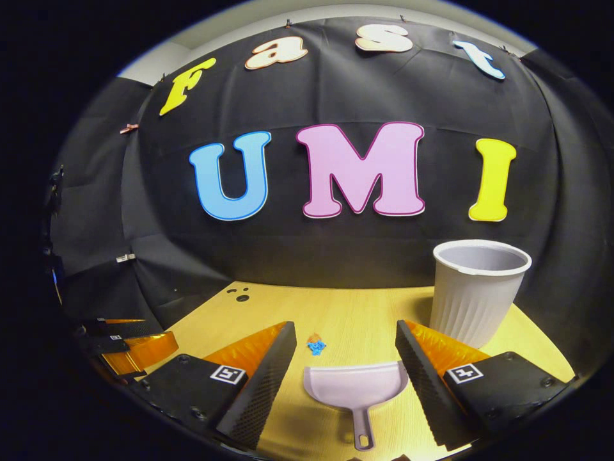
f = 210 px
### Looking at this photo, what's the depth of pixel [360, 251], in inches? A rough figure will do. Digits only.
25

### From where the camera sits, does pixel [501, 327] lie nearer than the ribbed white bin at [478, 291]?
no

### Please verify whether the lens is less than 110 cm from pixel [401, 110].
yes

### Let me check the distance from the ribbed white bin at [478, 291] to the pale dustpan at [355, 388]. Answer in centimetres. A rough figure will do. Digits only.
31

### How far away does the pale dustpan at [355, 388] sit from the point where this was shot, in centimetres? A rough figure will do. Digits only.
27

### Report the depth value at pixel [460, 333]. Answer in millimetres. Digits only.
282

